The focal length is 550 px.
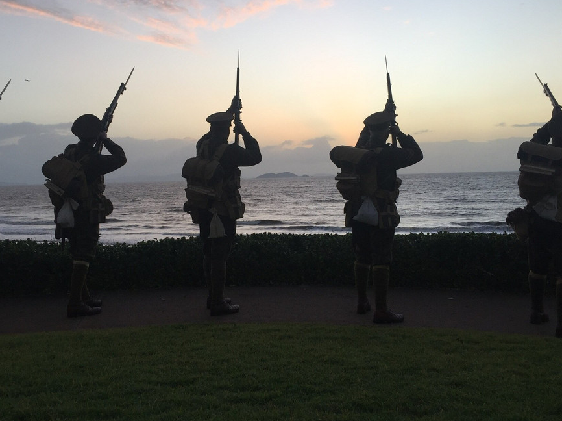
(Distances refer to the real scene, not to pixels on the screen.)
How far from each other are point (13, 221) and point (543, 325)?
132 ft

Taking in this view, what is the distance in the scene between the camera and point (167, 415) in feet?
12.0

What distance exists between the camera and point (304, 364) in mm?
4708

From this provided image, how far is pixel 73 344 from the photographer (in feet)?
17.7

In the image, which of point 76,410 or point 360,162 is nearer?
point 76,410

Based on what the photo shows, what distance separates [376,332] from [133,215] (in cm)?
4178

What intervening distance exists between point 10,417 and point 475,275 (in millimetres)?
6651

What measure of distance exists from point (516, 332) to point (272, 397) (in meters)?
3.44

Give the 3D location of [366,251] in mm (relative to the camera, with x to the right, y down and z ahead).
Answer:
(1056, 503, 6808)

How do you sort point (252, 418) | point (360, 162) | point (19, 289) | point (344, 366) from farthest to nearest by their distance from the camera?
point (19, 289) → point (360, 162) → point (344, 366) → point (252, 418)

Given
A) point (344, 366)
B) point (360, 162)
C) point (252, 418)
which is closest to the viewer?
point (252, 418)

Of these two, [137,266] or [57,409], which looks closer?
[57,409]

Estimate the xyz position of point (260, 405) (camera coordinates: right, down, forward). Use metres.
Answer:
(-0.14, 1.37, 3.84)

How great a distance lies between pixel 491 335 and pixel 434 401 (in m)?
2.11

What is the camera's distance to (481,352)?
5092mm

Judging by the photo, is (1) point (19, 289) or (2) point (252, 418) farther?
(1) point (19, 289)

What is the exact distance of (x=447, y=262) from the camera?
8408 millimetres

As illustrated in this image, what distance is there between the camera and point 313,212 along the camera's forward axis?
158 ft

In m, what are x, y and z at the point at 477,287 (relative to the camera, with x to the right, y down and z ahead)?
(2.96, 1.16, 8.35)

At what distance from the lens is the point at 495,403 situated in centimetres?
388

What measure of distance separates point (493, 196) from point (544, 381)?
6406cm

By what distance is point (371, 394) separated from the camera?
4021 millimetres

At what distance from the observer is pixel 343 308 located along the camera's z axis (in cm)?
723
